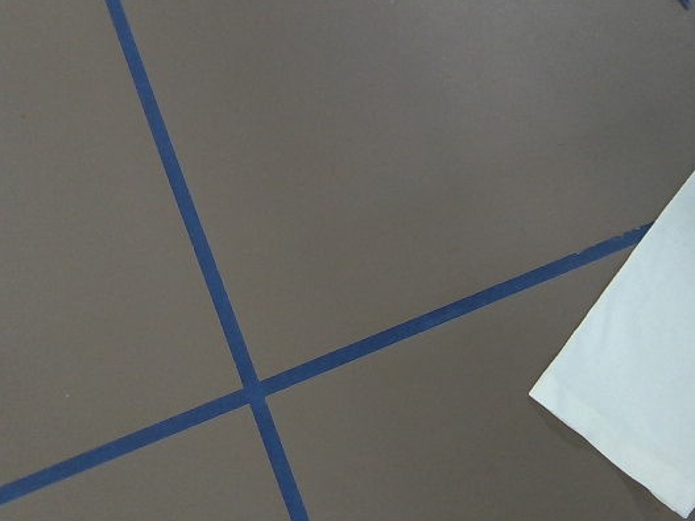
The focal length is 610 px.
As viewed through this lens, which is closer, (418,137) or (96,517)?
(96,517)

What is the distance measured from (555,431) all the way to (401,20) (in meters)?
0.304

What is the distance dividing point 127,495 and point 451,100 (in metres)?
0.331

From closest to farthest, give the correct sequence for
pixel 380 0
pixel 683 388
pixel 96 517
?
pixel 96 517, pixel 683 388, pixel 380 0

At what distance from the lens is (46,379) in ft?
1.245

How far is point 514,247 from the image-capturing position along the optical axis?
41.0cm

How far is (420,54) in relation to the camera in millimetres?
440

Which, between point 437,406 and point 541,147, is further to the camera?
point 541,147

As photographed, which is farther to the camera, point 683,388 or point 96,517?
point 683,388

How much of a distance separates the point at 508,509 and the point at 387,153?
241mm

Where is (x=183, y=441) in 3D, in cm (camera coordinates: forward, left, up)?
(37.4, 9.9, -10.9)

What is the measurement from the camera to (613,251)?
413 millimetres

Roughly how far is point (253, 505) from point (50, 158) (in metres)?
0.260

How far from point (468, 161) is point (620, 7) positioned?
0.176 metres

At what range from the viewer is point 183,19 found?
43.8 cm

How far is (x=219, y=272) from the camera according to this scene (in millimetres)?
398

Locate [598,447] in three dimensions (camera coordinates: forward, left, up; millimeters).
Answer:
(383, -157, -117)

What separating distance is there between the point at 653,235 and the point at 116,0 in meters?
0.411

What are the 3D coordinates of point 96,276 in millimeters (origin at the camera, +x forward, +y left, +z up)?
(394, 160, -10)

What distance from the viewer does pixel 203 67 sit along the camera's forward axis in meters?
0.430

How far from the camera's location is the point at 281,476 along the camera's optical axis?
372 millimetres

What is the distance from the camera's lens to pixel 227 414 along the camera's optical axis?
379 millimetres

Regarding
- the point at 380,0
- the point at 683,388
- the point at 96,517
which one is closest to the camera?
the point at 96,517
